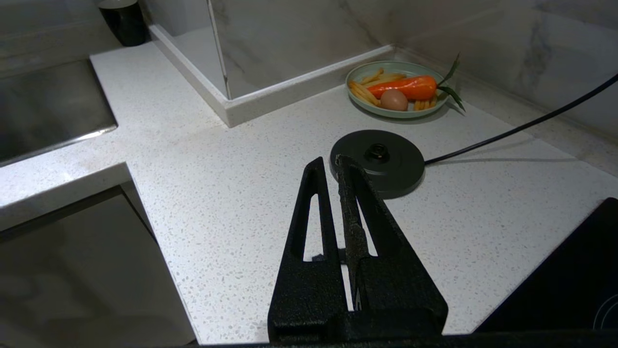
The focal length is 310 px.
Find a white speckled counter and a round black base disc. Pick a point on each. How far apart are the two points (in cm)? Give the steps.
White speckled counter: pixel (217, 169), depth ≈ 48.0 cm
Round black base disc: pixel (377, 162), depth ≈ 45.4 cm
Gap across the image ≈ 24.0 cm
Depth gap = 48.0 − 45.4 = 2.6 cm
Total distance = √(gap across the image² + depth gap²) = √(24.0² + 2.6²) = 24.1 cm
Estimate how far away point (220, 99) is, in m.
0.546
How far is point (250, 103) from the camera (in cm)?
55.1
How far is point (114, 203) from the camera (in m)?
0.544
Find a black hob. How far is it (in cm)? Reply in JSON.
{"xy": [569, 280], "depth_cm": 34.1}
